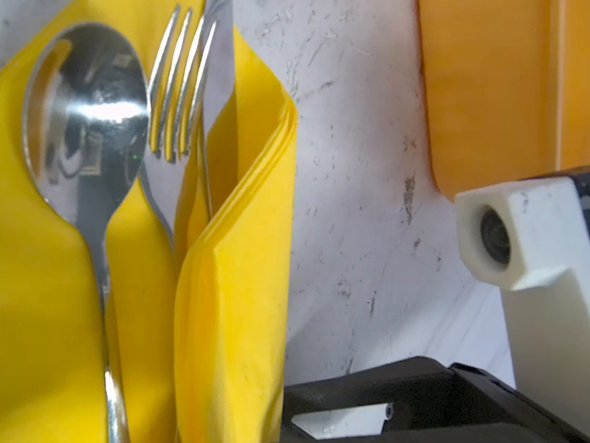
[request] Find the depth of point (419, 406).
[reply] I'd say 183 millimeters.
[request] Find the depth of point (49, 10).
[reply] I'd say 95 millimeters.
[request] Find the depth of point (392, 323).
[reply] I'd say 273 millimeters.
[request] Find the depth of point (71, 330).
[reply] I'd say 102 millimeters.
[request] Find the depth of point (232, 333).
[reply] I'd say 122 millimeters.
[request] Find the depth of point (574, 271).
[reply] I'd say 149 millimeters.
